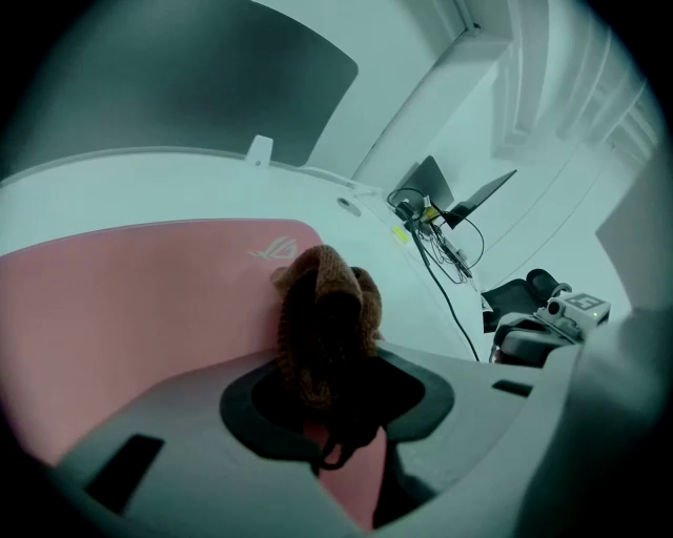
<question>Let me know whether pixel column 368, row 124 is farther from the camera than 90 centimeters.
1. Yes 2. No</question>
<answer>2.</answer>
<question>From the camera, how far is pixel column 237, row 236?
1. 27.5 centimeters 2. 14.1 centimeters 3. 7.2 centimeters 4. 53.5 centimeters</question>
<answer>2.</answer>
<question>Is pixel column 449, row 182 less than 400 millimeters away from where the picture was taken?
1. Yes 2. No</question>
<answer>2.</answer>
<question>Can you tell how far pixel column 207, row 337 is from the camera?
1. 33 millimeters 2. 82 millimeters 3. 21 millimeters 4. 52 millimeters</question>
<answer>2.</answer>
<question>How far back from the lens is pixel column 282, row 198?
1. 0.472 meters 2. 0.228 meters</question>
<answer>2.</answer>
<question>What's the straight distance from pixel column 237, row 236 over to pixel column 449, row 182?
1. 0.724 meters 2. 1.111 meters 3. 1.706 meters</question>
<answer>2.</answer>
